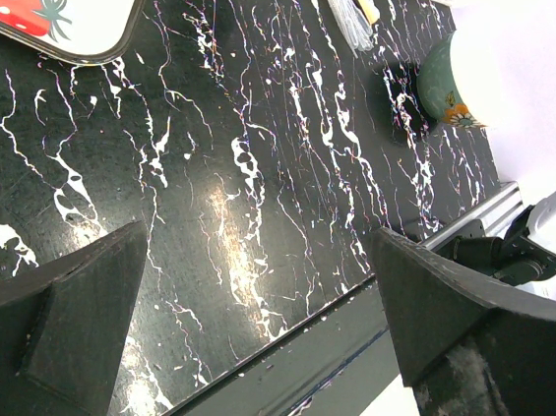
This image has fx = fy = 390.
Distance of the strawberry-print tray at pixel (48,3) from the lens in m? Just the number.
0.295
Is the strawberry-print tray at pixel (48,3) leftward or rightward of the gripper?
left
